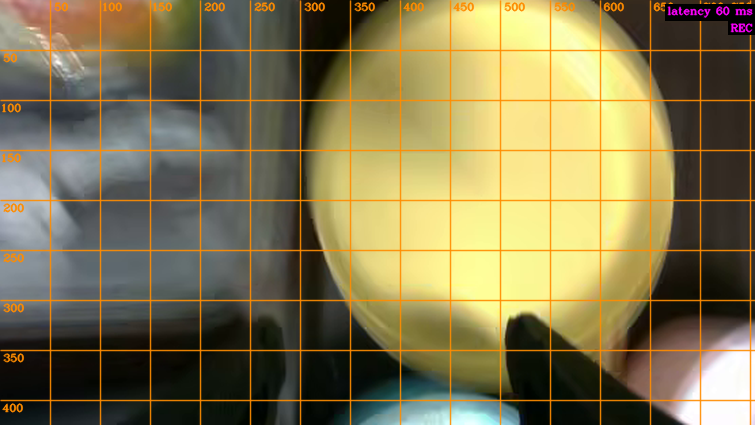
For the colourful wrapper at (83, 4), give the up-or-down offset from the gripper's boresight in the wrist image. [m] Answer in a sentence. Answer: Aligning the fingers with the colourful wrapper at (83, 4), as seen in the wrist camera, takes a vertical move of 0.058 meters up.
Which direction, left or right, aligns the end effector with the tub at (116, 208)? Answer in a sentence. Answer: Compared with the jaws, the tub at (116, 208) is off to the left.
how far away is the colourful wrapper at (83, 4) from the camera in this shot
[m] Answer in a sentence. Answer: Looking through the camera, the colourful wrapper at (83, 4) is about 0.182 meters away.
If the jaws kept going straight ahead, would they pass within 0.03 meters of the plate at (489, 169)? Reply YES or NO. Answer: NO
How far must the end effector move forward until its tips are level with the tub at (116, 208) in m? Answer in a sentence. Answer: The approach depth from the fingertips to the tub at (116, 208) is about 0.091 meters.
